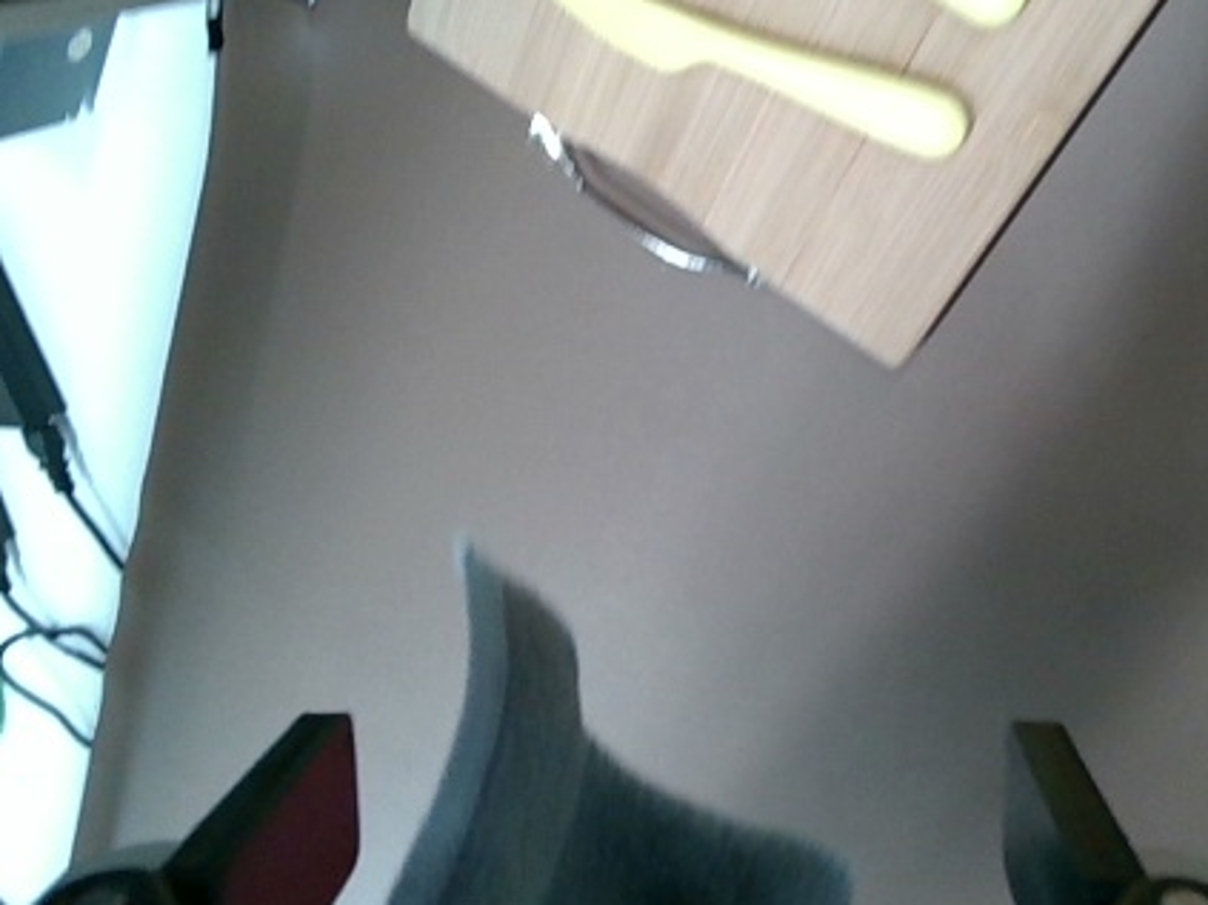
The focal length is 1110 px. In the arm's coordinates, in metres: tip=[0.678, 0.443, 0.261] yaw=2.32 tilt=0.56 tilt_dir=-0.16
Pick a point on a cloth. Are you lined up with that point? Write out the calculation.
Cloth: at (564, 892)
Where the gripper would land: (1060, 218)
Gap right in the image: about -0.023 m
Gap up in the image: about -0.038 m
Image right, in the arm's axes = (cos(yaw), sin(yaw)) = (cos(2.32), sin(2.32)) = (-0.681, 0.732)
Image up, in the arm's axes = (-sin(yaw), cos(yaw)) = (-0.732, -0.681)
Move = gap right * image right + gap up * image up = -0.023 * (-0.681, 0.732) + (-0.038) * (-0.732, -0.681) = (0.043, 0.009) m
Target = tip + move = (0.678, 0.443) + (0.043, 0.009) = (0.721, 0.452) m
Distance to move = sqrt(0.043^2 + 0.009^2) = 0.044 m
Lined up (within 0.02 m)? 0.044 >= 0.02, so no
